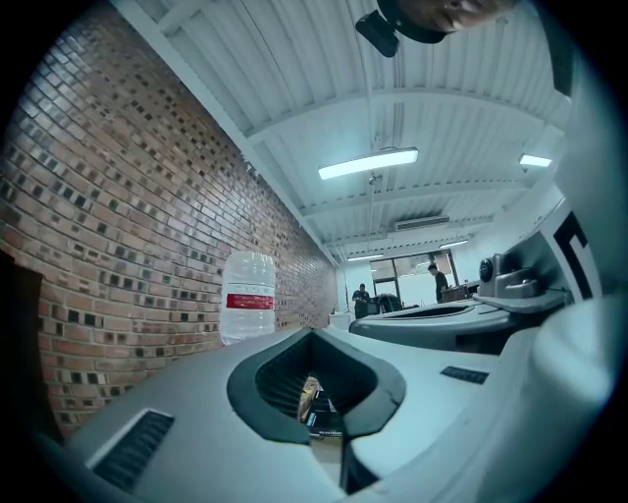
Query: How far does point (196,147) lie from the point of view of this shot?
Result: 0.76 m.
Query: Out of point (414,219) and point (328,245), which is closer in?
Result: Point (414,219).
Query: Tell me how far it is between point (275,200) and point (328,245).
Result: 2.58 m.
